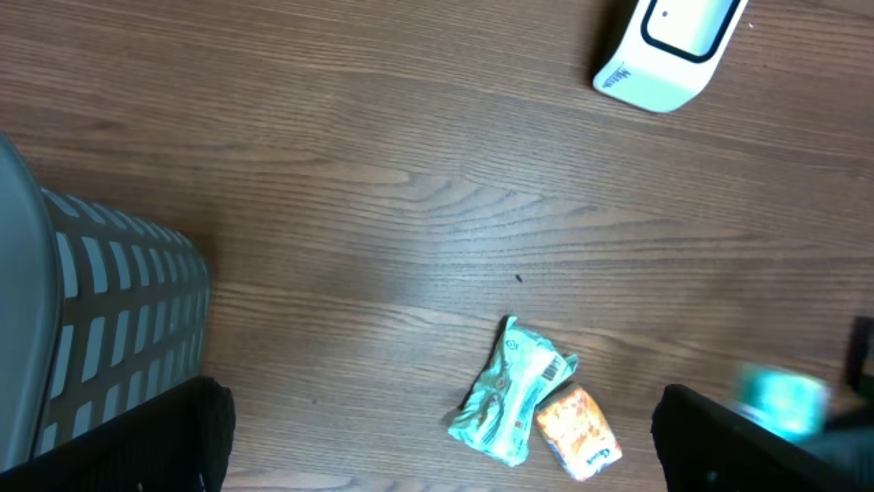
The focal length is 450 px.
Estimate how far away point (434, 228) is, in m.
0.414
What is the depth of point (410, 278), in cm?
41.1
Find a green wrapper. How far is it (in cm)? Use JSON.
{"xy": [512, 398], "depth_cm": 39.1}
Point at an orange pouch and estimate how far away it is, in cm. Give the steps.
Position in the image: (581, 433)
Edge pixels: (552, 449), (604, 415)
Size in the image = √((604 − 552)² + (449 − 415)²) = 62 px
Actual size ≈ 5.6 cm
Distance = focal length × actual size / size in the image = 450 × 5.6 / 62 = 40.6 cm
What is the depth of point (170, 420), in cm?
7.8
